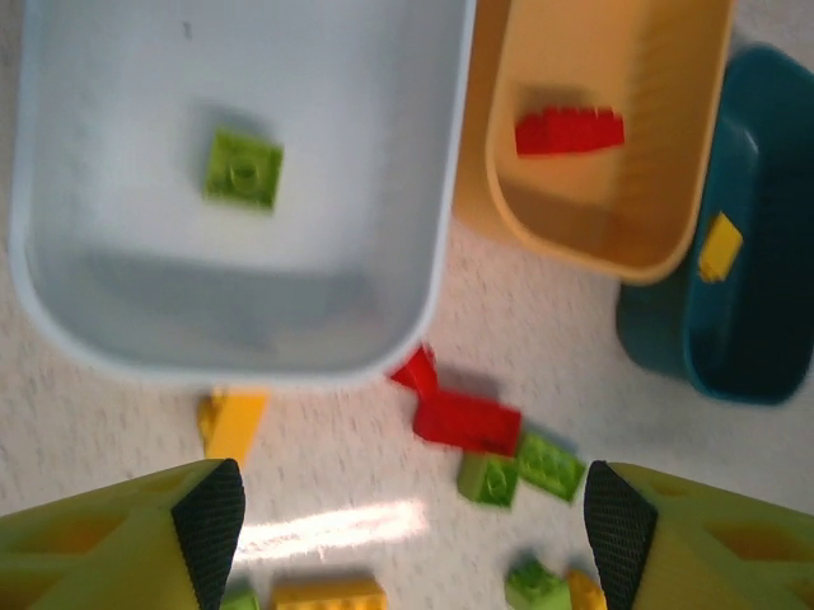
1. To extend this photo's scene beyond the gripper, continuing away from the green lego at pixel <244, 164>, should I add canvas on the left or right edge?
Right.
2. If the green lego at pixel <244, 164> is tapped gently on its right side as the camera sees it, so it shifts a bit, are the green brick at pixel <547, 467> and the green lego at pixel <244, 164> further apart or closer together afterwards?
Further apart.
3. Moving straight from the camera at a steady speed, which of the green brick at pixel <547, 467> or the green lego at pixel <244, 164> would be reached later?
The green brick.
